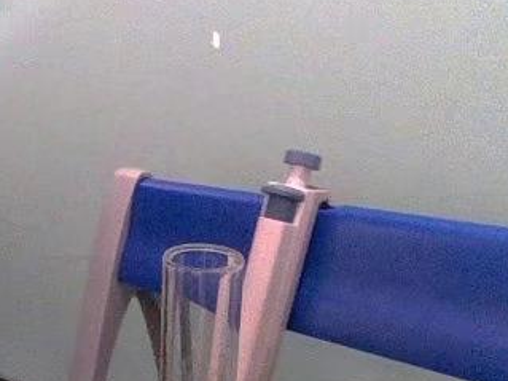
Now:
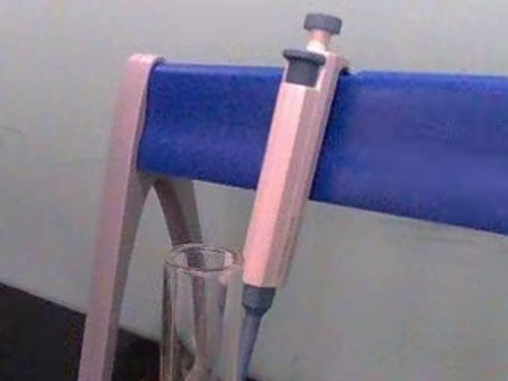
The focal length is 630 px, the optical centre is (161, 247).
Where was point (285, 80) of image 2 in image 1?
[264, 213]
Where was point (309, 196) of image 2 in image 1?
[286, 325]
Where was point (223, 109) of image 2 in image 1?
[205, 230]
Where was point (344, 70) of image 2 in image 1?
[324, 204]
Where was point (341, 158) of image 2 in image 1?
[319, 291]
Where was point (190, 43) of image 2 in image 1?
[179, 152]
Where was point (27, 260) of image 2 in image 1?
[9, 349]
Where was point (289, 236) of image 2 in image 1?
[264, 368]
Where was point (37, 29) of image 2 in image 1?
[32, 125]
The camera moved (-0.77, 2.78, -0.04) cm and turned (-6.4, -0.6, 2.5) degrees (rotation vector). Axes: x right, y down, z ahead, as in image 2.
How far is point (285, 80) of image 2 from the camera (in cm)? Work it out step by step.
Match in image 1: (264, 213)
Lens distortion: small
With the camera's turn undone = (264, 213) rotated by (6.4, 0.6, -2.5) degrees = (269, 137)
Parallax in y = 137 - 80 = 57 px
Pixels from centre = 137 - 247 = -110 px
Depth = (focal length * move down - pixels from centre * move ahead) / parallax = (630 * 2.78 - (-110) * (-0.04)) / 57 = (1751.4 - 4.4) / 57 = 1747 / 57 = 30.6 cm
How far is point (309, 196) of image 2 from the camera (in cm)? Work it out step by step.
Match in image 1: (286, 325)
Lens distortion: small
With the camera's turn undone = (286, 325) rotated by (6.4, 0.6, -2.5) degrees = (294, 249)
Parallax in y = 249 - 196 = 53 px
Pixels from centre = 249 - 247 = 2 px
Depth = (focal length * move down - pixels from centre * move ahead) / parallax = (630 * 2.78 - 2 * (-0.04)) / 53 = (1751.4 - (-0.08)) / 53 = 1751.48 / 53 = 33.0 cm
